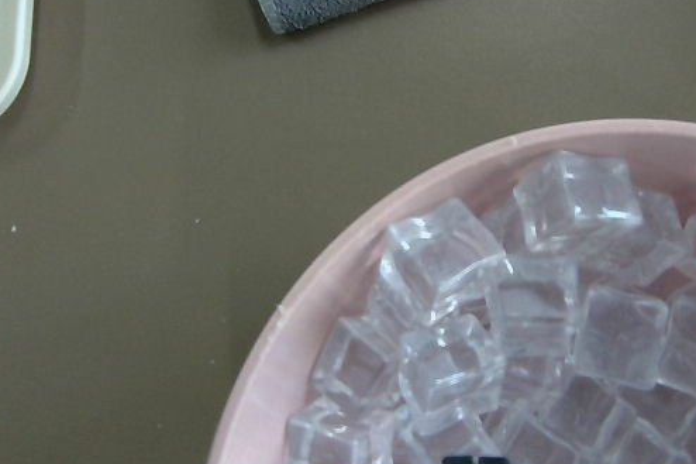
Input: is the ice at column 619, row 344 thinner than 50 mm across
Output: yes
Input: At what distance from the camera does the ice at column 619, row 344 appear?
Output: 173 mm
